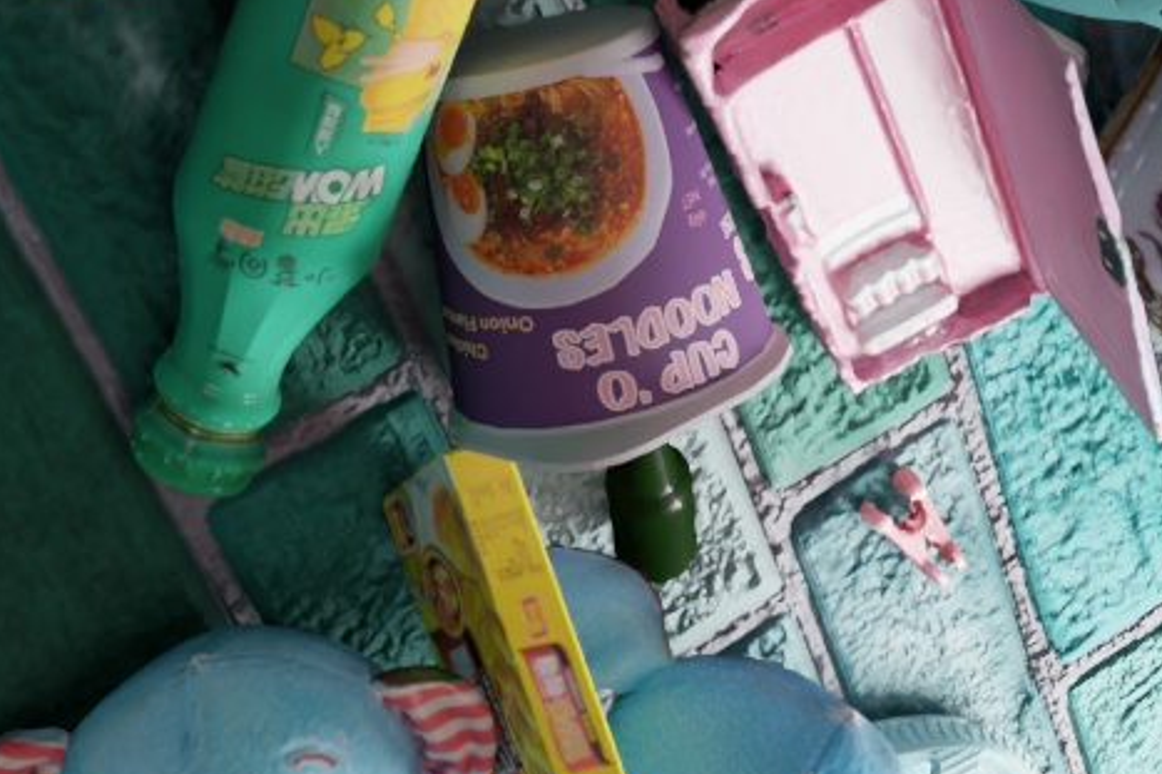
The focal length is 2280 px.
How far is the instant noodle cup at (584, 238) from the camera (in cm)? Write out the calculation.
Edges: (599, 7), (599, 469)
Physical size ~ 15.3 cm
Apparent size = 469 - 7 = 462 px
Depth = focal length * physical size / apparent size = 2280 * 15.3 / 462 = 75.5 cm
